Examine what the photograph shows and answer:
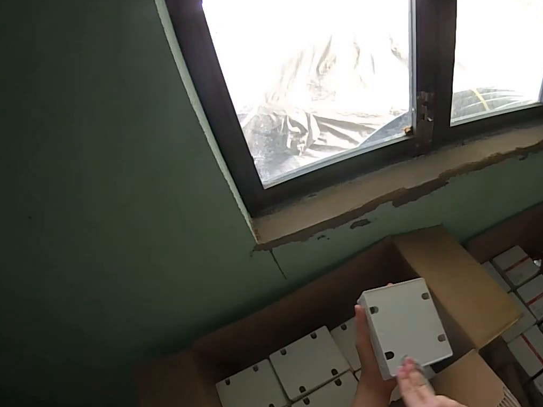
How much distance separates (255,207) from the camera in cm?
62.6

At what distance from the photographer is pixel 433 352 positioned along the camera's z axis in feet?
1.28

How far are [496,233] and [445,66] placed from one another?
50.8 centimetres

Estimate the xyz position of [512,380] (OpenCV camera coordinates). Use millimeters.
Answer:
(537, 410, 525)

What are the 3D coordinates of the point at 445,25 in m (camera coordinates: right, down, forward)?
(0.274, -0.326, 0.459)

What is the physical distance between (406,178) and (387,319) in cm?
27.9

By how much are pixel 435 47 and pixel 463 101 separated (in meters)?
0.75

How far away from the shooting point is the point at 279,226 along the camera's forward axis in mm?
576

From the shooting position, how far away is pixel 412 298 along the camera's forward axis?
44.3 cm

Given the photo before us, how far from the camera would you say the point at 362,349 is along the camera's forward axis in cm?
43.5

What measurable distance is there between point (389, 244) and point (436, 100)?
31.0cm

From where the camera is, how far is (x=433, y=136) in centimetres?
61.6

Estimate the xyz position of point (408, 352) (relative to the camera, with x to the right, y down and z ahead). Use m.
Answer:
(0.182, 0.207, 0.393)

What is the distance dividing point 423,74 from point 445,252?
0.36m

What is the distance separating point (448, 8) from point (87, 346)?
1.01m

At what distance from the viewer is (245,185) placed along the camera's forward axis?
576mm

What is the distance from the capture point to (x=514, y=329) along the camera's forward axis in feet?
2.07

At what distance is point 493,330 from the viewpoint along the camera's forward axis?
0.44 meters
